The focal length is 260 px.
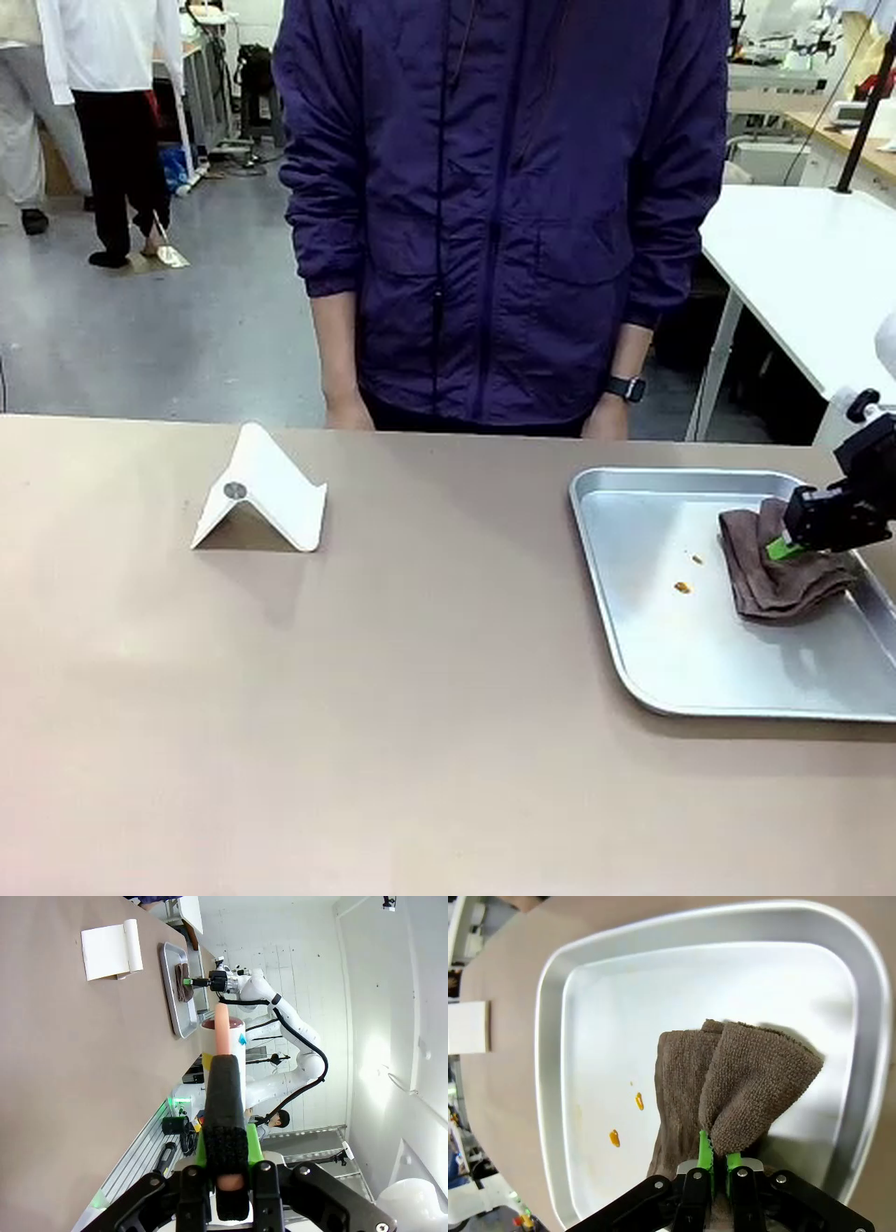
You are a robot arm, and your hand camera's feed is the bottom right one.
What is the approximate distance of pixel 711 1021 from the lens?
0.150 meters

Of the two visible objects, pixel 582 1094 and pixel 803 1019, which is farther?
pixel 582 1094

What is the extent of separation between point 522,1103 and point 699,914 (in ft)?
1.172

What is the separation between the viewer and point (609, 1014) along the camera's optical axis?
214 millimetres

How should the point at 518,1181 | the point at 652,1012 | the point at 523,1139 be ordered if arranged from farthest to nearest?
1. the point at 518,1181
2. the point at 523,1139
3. the point at 652,1012

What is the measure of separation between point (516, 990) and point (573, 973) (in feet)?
0.536

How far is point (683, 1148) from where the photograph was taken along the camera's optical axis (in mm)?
158

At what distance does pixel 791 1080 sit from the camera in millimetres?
112

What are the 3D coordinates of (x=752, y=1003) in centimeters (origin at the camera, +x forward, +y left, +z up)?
(14.3, -5.0, 4.1)

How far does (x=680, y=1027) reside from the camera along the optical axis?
0.174m

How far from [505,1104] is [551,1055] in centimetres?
24.0

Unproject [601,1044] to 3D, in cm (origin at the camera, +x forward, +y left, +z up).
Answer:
(22.3, 6.0, 2.4)

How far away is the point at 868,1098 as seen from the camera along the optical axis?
0.100 metres

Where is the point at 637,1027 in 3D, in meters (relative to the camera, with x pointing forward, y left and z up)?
(0.197, 0.024, 0.035)

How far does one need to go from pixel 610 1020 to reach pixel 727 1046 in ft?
0.406

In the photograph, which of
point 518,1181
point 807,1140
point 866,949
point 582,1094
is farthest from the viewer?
point 518,1181

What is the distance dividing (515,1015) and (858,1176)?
43.3 cm

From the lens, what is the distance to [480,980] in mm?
466

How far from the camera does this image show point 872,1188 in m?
0.107

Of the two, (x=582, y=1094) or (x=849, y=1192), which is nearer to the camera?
(x=849, y=1192)

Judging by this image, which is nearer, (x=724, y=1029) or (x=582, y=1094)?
(x=724, y=1029)

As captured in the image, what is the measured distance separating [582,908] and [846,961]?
24.9 cm

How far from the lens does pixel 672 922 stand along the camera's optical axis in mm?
148
